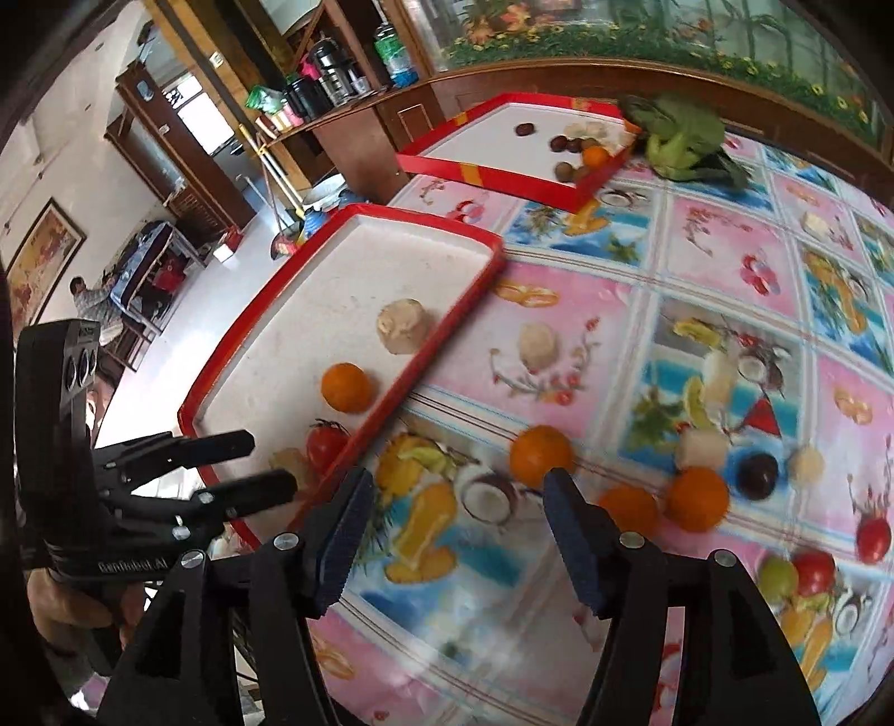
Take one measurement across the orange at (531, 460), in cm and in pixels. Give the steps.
Real size ≈ 3.4 cm
Opposite edges: (511, 471), (568, 440)
Size in the image = sqrt((568 - 511)^2 + (471 - 440)^2) = 65 px
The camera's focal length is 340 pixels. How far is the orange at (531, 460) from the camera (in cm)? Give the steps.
Distance = focal length * real size / size in the image = 340 * 3.4 / 65 = 17.8 cm
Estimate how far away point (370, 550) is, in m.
0.198
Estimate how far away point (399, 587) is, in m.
0.181
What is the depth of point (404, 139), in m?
1.168
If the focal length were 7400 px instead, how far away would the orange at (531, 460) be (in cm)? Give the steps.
Distance = focal length * real size / size in the image = 7400 * 3.4 / 65 = 387.1 cm
